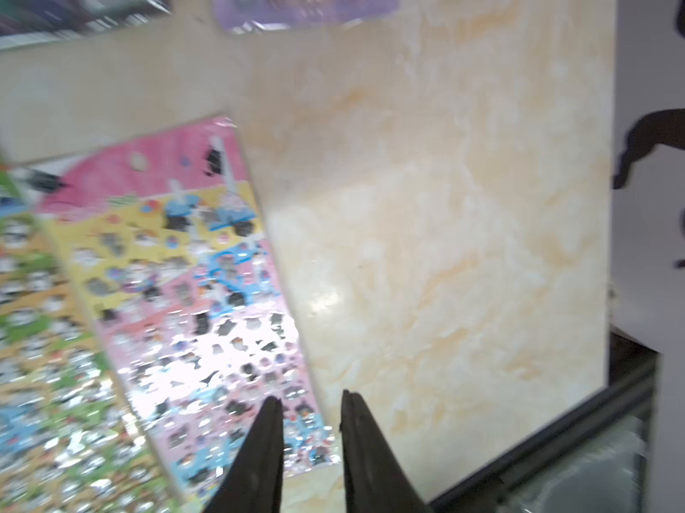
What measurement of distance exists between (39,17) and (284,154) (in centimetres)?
11.4

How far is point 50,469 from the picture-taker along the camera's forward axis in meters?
0.145

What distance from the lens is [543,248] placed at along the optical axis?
0.247 meters

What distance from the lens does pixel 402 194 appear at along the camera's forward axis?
0.188 meters

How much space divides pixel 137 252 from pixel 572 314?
1.124ft

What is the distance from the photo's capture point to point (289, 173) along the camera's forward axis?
0.520ft

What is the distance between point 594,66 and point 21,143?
1.150 feet

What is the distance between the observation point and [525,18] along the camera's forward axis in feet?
0.635

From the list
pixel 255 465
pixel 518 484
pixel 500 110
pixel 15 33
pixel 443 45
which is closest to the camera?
pixel 255 465

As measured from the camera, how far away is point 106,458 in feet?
0.508

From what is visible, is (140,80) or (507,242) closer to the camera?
(140,80)

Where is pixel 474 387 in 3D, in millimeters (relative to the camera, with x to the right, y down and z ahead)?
(108, 102, 255)

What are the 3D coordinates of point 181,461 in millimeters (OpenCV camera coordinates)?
(-101, 120, 173)

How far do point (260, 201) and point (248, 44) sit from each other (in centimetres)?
7.3

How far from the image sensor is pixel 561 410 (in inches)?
12.14

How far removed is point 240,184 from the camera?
15.0cm

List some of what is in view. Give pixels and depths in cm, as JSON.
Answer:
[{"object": "pink sheet", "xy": [196, 289], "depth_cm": 15.3}]

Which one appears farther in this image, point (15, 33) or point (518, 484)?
point (518, 484)
